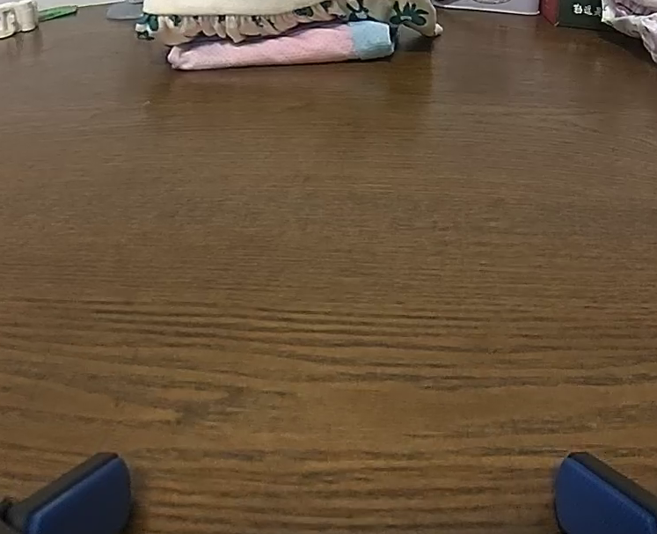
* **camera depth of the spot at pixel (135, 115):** 36.3 centimeters
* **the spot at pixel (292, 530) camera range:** 14.6 centimeters
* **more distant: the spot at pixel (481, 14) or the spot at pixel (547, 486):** The spot at pixel (481, 14)
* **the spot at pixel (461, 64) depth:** 43.3 centimeters
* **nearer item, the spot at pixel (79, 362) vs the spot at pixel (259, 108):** The spot at pixel (79, 362)
